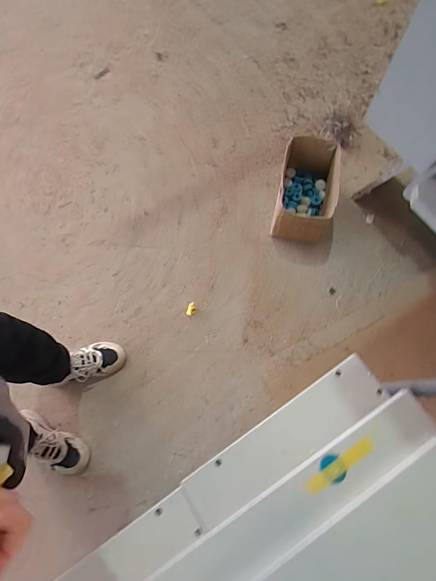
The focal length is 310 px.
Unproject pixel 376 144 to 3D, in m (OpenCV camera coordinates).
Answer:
(0.614, -0.567, 1.190)

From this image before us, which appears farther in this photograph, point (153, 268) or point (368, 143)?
point (368, 143)

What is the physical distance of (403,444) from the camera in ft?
1.336

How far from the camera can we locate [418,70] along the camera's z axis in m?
0.354

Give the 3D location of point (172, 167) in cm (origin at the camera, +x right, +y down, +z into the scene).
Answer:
(-16.6, -45.0, 112.0)

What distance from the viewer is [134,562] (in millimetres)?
435

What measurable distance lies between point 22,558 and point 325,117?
5.548 feet

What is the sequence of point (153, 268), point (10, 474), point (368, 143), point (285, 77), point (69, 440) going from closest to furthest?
1. point (10, 474)
2. point (69, 440)
3. point (153, 268)
4. point (368, 143)
5. point (285, 77)

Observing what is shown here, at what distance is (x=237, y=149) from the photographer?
1.163 metres

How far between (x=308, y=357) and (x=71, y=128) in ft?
3.892

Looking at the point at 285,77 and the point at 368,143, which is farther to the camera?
the point at 285,77

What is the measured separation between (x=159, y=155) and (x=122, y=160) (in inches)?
5.59

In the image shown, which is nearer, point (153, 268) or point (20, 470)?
point (20, 470)

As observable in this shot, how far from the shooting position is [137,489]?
81.2 cm

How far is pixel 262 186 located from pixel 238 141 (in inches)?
8.61

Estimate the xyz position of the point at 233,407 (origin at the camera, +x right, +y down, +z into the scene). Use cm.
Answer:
(4.3, 33.3, 87.3)

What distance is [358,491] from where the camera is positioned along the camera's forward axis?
1.284ft

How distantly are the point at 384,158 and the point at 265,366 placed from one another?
0.910 meters

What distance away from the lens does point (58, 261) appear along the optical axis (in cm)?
103.0

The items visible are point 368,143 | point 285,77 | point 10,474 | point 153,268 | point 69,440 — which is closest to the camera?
point 10,474

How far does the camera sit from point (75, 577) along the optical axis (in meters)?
0.436

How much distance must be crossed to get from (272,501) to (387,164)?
1.192 metres

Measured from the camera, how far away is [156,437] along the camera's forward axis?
0.858 metres
